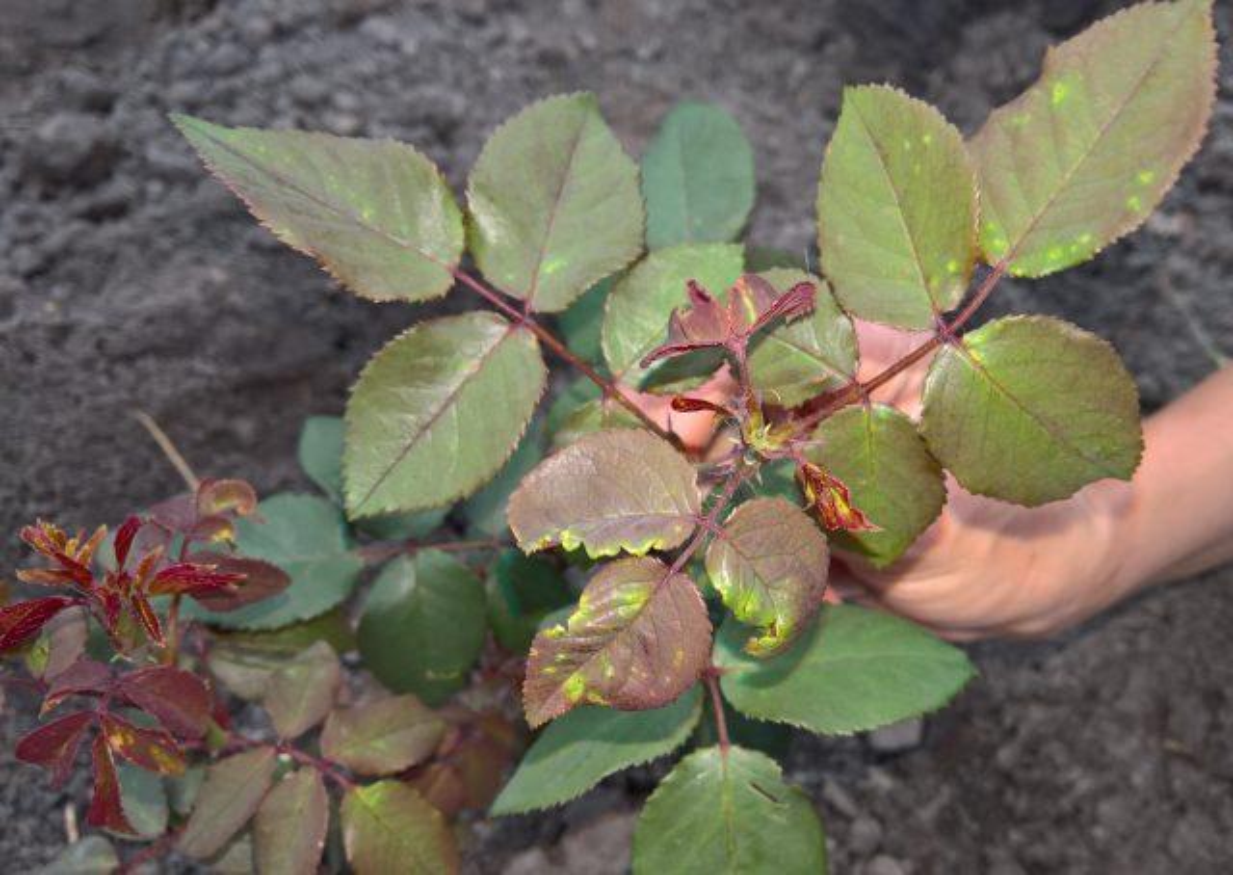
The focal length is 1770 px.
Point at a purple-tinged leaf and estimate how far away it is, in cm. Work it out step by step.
Pixel: (607, 496)
Opposite edges: (509, 509), (696, 484)
Size in the image = sqrt((696 - 509)^2 + (509 - 484)^2) = 189 px
Physical size: about 4.4 cm
Distance = focal length * physical size / size in the image = 1770 * 4.4 / 189 = 41.2 cm
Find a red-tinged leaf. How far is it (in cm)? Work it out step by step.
Pixel: (621, 644)
Opposite edges: (523, 702), (700, 596)
Size in the image = sqrt((700 - 523)^2 + (702 - 596)^2) = 206 px
Physical size: about 4.8 cm
Distance = focal length * physical size / size in the image = 1770 * 4.8 / 206 = 41.2 cm
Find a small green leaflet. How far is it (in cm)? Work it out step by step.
Pixel: (341, 205)
Opposite edges: (172, 120), (457, 259)
Size in the image = sqrt((457 - 172)^2 + (259 - 120)^2) = 317 px
Physical size: about 8.0 cm
Distance = focal length * physical size / size in the image = 1770 * 8.0 / 317 = 44.7 cm
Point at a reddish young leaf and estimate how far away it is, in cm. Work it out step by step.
Pixel: (170, 698)
Opposite edges: (122, 677), (209, 717)
Size in the image = sqrt((209 - 122)^2 + (717 - 677)^2) = 96 px
Physical size: about 2.5 cm
Distance = focal length * physical size / size in the image = 1770 * 2.5 / 96 = 46.1 cm
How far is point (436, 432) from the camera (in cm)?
45.6
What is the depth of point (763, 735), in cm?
56.0
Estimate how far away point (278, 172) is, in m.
0.441
